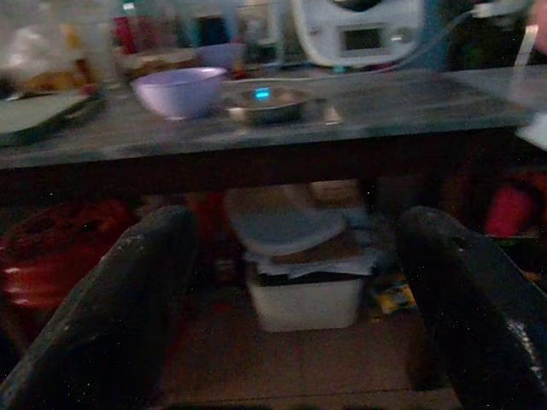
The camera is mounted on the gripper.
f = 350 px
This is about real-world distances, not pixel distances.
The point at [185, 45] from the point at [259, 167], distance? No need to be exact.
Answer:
675 millimeters
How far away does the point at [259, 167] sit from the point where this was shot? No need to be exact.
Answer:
498 millimeters
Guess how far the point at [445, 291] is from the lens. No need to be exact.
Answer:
73 millimeters
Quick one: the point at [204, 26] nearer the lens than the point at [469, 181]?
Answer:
no
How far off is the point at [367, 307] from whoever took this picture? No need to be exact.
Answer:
1025 millimeters
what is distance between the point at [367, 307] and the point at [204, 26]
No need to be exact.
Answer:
931 millimeters
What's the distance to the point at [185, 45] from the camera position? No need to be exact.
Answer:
989 millimeters
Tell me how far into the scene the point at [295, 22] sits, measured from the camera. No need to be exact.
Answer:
948 millimeters
